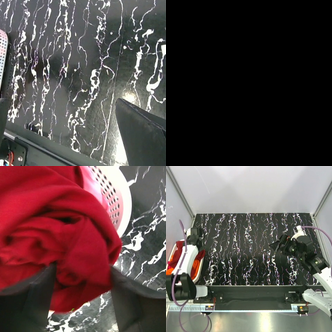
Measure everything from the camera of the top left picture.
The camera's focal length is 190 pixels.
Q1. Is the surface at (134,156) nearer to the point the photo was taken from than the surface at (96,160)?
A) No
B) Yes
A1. B)

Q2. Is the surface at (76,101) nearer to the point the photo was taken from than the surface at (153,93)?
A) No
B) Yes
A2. A)

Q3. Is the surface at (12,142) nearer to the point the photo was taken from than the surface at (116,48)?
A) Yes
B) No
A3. B)

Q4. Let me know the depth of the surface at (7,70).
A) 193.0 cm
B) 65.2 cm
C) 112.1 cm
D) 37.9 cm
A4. B)

